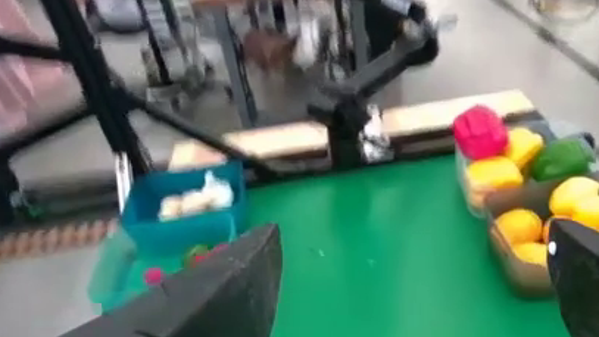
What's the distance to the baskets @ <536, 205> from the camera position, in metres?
Approximately 0.644 metres.

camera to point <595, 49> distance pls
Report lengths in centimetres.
Approximately 290.1 centimetres.

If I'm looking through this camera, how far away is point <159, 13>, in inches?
Approximately 97.3 inches.

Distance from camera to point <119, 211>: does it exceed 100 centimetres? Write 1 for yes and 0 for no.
0

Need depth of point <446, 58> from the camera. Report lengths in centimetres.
Approximately 312.3 centimetres.

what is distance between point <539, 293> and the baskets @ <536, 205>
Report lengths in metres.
Approximately 0.130 metres.

